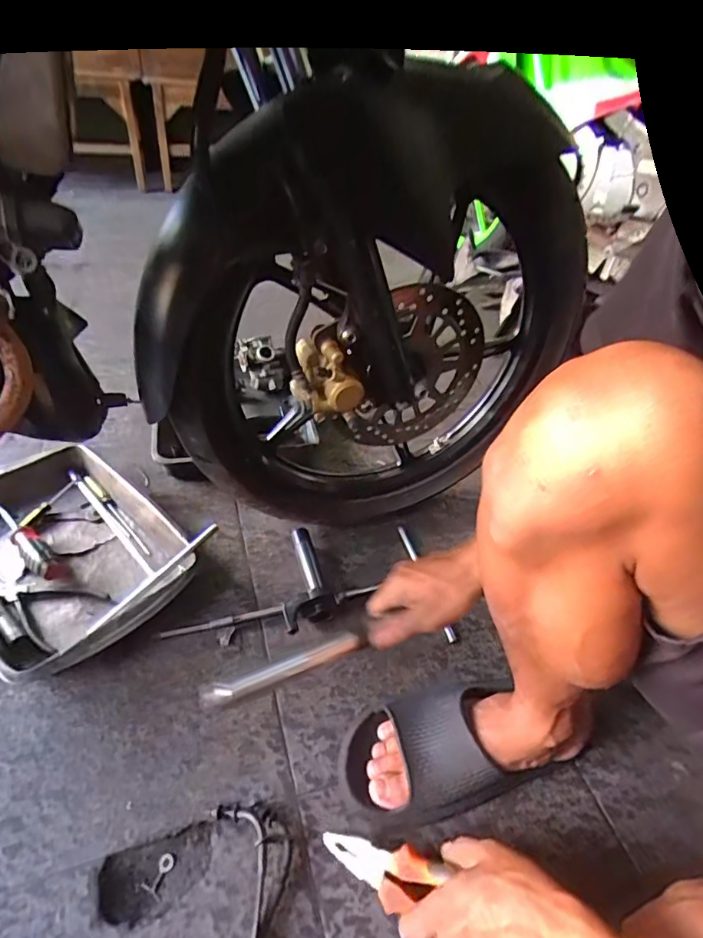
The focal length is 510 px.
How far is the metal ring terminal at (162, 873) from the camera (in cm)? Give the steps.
Edges: (168, 852), (149, 894)
Real size: about 4.2 cm
Apparent size = sqrt((168 - 149)^2 + (894 - 852)^2) = 46 px
Distance = focal length * real size / apparent size = 510 * 4.2 / 46 = 46.6 cm
